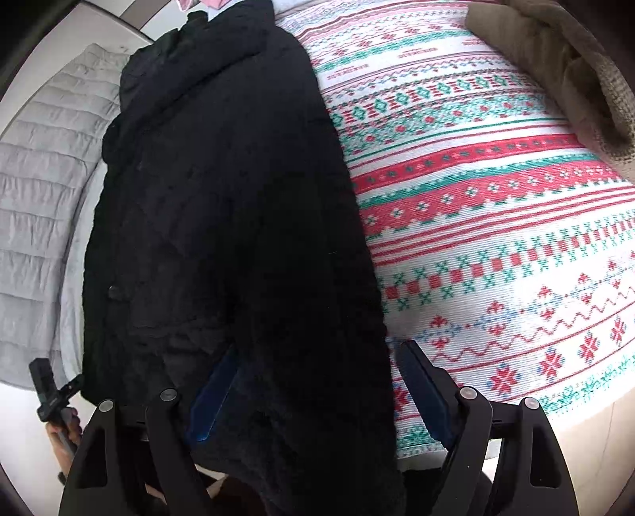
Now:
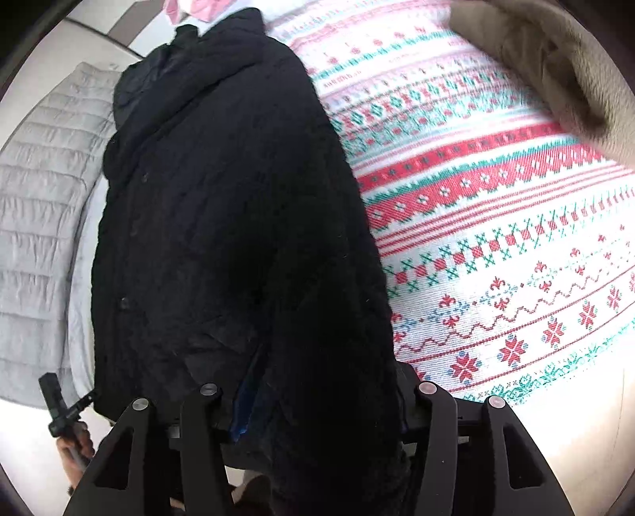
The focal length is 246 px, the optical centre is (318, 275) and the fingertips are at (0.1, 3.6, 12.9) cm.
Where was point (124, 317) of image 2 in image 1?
[111, 306]
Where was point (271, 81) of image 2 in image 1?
[271, 72]
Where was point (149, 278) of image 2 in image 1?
[135, 271]
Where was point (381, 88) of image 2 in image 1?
[387, 83]
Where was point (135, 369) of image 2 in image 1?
[119, 361]
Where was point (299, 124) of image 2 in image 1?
[292, 118]
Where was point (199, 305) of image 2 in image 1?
[178, 305]
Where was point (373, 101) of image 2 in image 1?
[378, 96]
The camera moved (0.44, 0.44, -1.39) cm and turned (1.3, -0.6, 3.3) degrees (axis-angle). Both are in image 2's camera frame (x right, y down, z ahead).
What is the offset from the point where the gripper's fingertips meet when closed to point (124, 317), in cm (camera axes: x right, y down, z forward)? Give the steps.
In image 1: (111, 306)
Lens distortion: too large to triangulate
Depth by eye ≈ 22.4 cm
Right of the camera ≈ -23.4 cm
Down from the camera ≈ 5.0 cm
Offset = (right, down, depth) - fingertips = (-23.4, 5.0, 22.4) - (0.1, 3.6, 12.9) = (-23.5, 1.4, 9.5) cm
Would the fingertips close on that exact spot? no
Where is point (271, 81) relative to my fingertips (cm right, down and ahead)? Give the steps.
In image 1: (271, 72)
Lens distortion: too large to triangulate
Depth by eye ≈ 19.3 cm
Right of the camera ≈ -4.9 cm
Down from the camera ≈ -20.2 cm
Offset = (right, down, depth) - fingertips = (-4.9, -20.2, 19.3) - (0.1, 3.6, 12.9) = (-5.0, -23.8, 6.4) cm
Would the fingertips close on that exact spot? no
